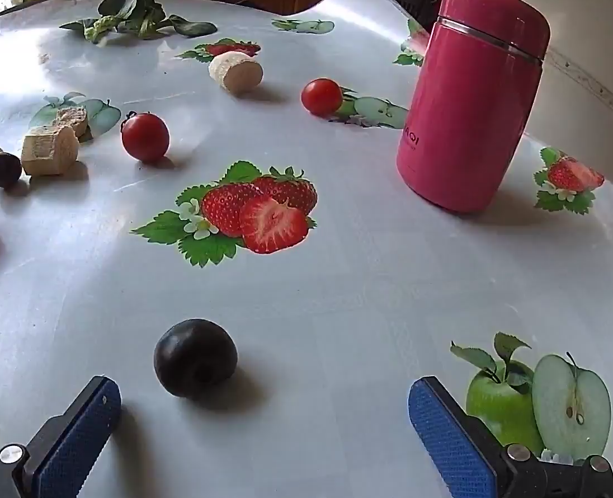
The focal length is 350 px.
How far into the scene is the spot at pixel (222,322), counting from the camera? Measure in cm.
I'd say 12 cm.
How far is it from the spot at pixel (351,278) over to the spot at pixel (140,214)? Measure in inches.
About 4 in, straight-line.
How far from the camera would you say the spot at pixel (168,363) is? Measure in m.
It's 0.09 m away.
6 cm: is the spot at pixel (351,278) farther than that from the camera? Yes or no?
Yes
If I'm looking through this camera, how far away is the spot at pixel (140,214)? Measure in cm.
The spot at pixel (140,214) sits about 16 cm away.
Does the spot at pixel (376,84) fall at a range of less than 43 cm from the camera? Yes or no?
Yes
